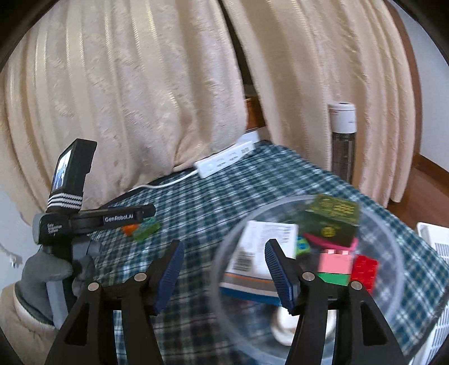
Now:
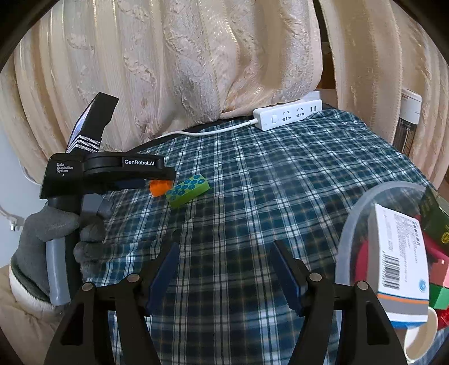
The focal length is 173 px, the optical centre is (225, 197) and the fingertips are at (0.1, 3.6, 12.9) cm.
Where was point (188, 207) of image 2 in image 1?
[146, 240]
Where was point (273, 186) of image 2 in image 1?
[198, 220]
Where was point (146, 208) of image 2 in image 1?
[122, 243]
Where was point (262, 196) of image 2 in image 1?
[190, 228]
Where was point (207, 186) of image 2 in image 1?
[158, 226]
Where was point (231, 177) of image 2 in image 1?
[174, 218]
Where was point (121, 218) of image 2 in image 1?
[106, 251]
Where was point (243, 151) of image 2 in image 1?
[186, 197]
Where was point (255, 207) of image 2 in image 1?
[184, 235]
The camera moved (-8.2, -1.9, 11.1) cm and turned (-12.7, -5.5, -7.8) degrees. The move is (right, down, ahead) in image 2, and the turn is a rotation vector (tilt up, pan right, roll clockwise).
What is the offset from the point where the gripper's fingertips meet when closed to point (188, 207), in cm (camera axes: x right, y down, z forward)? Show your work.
Same point in image 1: (146, 240)
Lens distortion: too large to triangulate
Estimated depth: about 22.7 cm
Right of the camera = (x - centre x) * depth / focal length = (188 - 225) * 22.7 / 173 = -4.9 cm
Down from the camera = (y - centre y) * depth / focal length = (207 - 197) * 22.7 / 173 = 1.3 cm
From the fingertips = (right, down, depth) - fingertips = (-4.9, 1.3, 22.7) - (0.1, 3.6, 12.9) = (-5.0, -2.3, 9.8) cm
If I closed now, would that point be between the fingertips? no
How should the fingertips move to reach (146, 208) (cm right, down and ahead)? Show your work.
Same point in image 1: (122, 243)
Lens distortion: too large to triangulate
Estimated depth: about 24.7 cm
Right of the camera: about -12.2 cm
Down from the camera: about 1.7 cm
From the fingertips = (right, down, depth) - fingertips = (-12.2, 1.7, 24.7) - (0.1, 3.6, 12.9) = (-12.3, -1.9, 11.8) cm
If I closed now, would that point be between the fingertips? no
